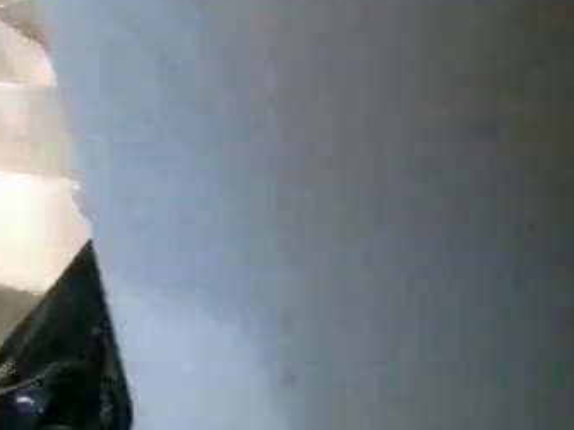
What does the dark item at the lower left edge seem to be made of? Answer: It looks like shiny black plastic, though the blur makes it hard to be certain.
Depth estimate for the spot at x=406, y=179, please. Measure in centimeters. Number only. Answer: 4.8
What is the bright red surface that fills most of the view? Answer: The surface filling most of the view isn't red but a dull bluish grey, and it's too blurry and close to say what it is.
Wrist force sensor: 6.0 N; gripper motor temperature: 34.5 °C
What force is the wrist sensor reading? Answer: 6.0 N
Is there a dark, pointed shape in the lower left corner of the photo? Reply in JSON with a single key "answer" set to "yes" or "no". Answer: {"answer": "yes"}
